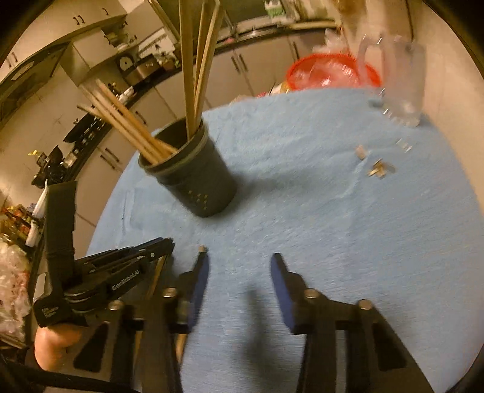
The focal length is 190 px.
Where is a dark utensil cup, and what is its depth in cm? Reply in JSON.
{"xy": [195, 175], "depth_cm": 17.8}
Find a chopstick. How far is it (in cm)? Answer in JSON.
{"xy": [199, 102], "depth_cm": 13.8}
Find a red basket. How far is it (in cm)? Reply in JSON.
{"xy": [343, 75], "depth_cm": 41.0}
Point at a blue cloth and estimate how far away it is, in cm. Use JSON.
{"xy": [340, 224], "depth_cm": 16.5}
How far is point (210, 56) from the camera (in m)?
0.10
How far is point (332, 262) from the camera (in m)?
0.15
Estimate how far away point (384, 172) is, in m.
0.17
